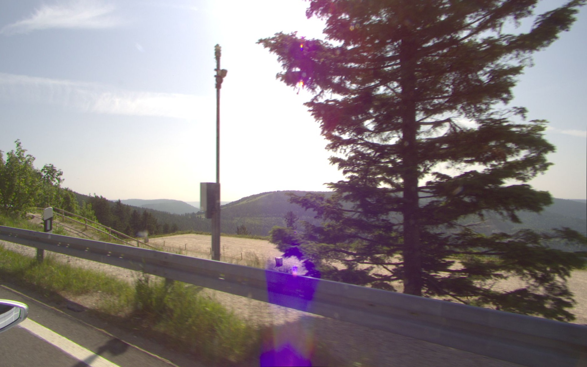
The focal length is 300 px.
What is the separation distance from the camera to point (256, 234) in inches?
2679

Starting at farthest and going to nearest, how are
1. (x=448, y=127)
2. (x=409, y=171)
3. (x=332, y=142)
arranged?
(x=332, y=142), (x=448, y=127), (x=409, y=171)

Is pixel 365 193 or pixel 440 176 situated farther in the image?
pixel 440 176

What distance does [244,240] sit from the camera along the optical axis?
64517 mm

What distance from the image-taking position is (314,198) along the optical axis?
8.00 metres

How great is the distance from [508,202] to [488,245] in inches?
66.4

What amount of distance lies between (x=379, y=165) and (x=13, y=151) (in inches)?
911

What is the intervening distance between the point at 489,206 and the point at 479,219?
4.35 m

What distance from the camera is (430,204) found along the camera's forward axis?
7476mm

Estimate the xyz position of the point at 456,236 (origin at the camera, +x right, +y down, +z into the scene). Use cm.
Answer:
(415, 117, 766)

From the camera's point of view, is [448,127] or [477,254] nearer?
[448,127]

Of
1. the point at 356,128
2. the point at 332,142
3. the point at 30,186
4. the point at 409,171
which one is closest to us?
the point at 409,171

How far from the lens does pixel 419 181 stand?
6559mm

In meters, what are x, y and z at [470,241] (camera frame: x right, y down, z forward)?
(4.43, 1.25, 7.51)

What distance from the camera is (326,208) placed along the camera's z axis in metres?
8.21

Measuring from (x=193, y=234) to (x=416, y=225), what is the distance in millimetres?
76647

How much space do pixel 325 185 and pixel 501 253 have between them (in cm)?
368

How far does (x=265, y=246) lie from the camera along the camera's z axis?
56116mm

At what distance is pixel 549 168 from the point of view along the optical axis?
6544 millimetres

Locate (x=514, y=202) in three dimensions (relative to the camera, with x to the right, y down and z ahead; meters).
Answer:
(3.36, 0.19, 4.59)

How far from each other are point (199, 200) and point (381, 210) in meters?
4.00

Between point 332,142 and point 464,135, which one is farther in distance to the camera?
point 332,142

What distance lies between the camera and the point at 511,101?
17.0 feet
